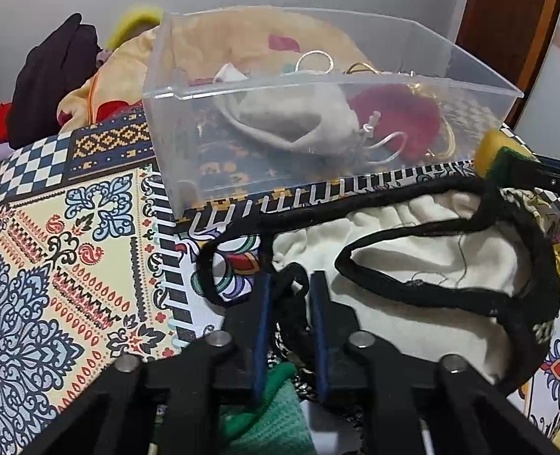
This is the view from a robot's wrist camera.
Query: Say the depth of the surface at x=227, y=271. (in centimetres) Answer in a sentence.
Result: It's 14.8 centimeters away.
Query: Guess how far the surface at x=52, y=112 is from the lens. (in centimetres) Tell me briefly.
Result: Estimated at 51.4 centimeters.
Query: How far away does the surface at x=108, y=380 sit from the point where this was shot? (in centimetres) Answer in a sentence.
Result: That's 5.9 centimeters.
